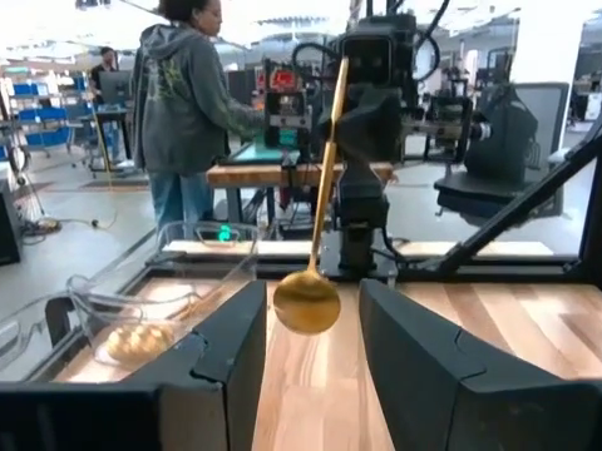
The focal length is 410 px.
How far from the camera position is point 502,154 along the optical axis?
7.781ft

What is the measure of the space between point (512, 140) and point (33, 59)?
5.21 metres

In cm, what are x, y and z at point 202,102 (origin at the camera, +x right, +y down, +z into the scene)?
(-39.1, -48.8, 158.8)

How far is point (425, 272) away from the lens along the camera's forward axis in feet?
2.23

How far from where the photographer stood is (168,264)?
28.92 inches

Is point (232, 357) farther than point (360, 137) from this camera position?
No

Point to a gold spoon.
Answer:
(309, 301)

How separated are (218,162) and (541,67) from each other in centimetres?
429.5

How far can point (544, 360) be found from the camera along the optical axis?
488mm

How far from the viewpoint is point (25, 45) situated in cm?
458.3

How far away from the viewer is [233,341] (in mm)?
70

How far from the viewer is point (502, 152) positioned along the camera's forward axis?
2.37 metres

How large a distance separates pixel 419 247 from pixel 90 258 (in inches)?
113.45

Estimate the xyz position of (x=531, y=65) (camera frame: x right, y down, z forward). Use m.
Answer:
(2.518, -1.754, 4.561)

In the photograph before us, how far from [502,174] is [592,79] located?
3608mm

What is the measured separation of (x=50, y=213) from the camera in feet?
13.51

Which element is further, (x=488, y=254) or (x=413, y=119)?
(x=488, y=254)

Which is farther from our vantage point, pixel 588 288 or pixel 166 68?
pixel 166 68
